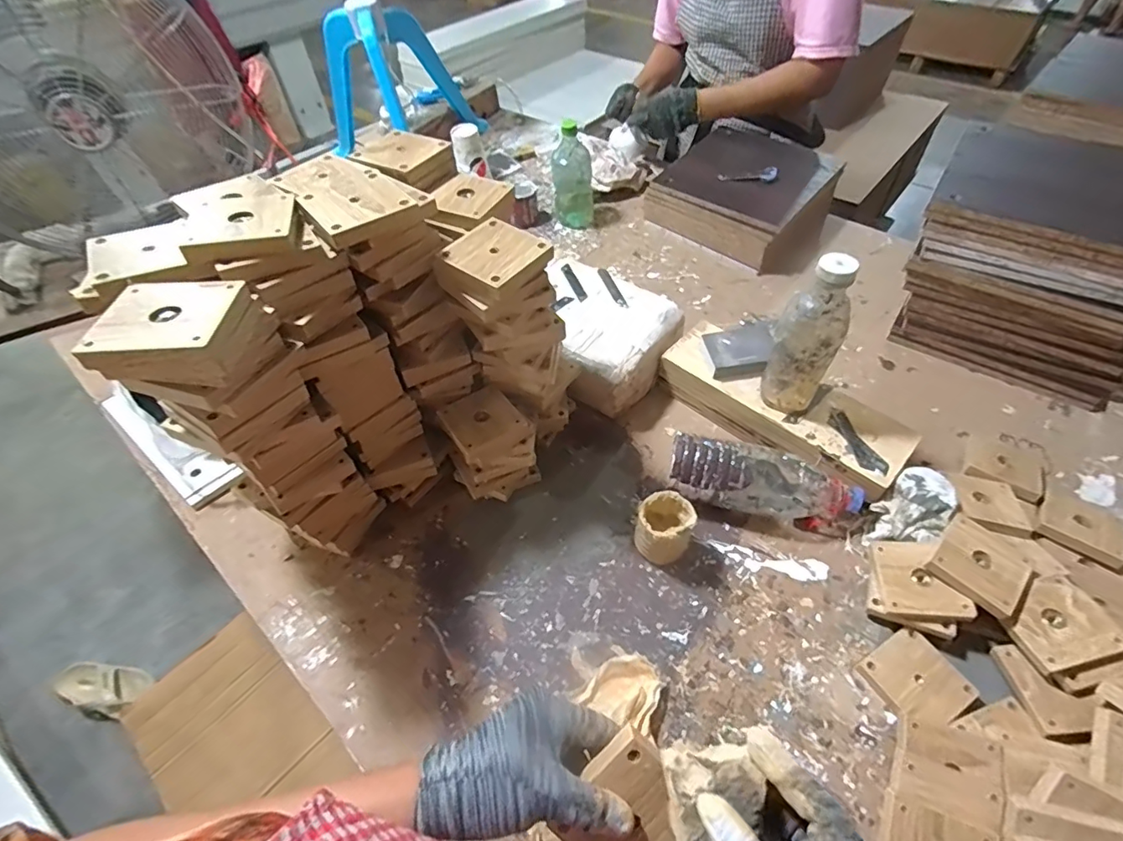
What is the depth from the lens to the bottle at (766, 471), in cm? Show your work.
Edges: (670, 462), (864, 502)
Real size across the line of sight ≈ 25.6 cm
Apparent size = sqrt((864 - 670)^2 + (502 - 462)^2) = 198 px
Focal length ≈ 500 px
Depth = focal length * real size / apparent size = 500 * 25.6 / 198 = 64.6 cm
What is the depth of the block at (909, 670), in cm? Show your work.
Edges: (882, 642), (953, 720)
Real size across the line of sight ≈ 11.1 cm
Apparent size = sqrt((953 - 882)^2 + (720 - 642)^2) = 105 px
Depth = focal length * real size / apparent size = 500 * 11.1 / 105 = 52.9 cm
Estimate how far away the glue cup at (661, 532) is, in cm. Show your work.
Edges: (665, 490), (665, 565)
Real size across the line of sight ≈ 9.2 cm
Apparent size = 565 - 490 = 75 px
Depth = focal length * real size / apparent size = 500 * 9.2 / 75 = 61.3 cm
